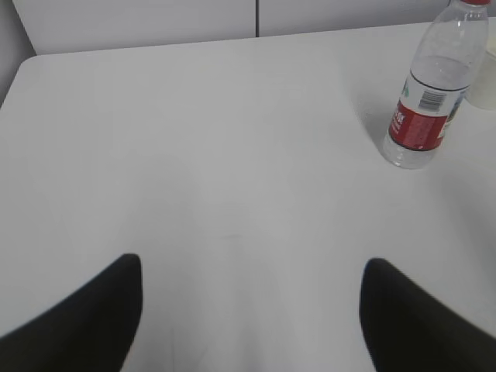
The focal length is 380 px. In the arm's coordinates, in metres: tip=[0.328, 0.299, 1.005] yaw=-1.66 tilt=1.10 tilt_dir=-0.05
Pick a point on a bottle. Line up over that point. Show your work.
Bottle: pixel (431, 89)
Spot straight below the gripper: below the image
Offset right in the image ≈ 0.171 m
Offset up in the image ≈ 0.266 m
Image right, in the arm's axes = (cos(yaw), sin(yaw)) = (cos(-1.66), sin(-1.66)) = (-0.089, -0.996)
Image up, in the arm's axes = (-sin(yaw), cos(yaw)) = (0.996, -0.089)
Move = offset right × image right + offset up × image up = 0.171 × (-0.089, -0.996) + 0.266 × (0.996, -0.089) = (0.250, -0.194) m
New position = tip + move = (0.328, 0.299) + (0.250, -0.194) = (0.578, 0.105) m
Length of the move = √(0.250² + (-0.194)²) = 0.316 m
Lined up already (within 0.02 m)? 0.316 ≥ 0.02, so no
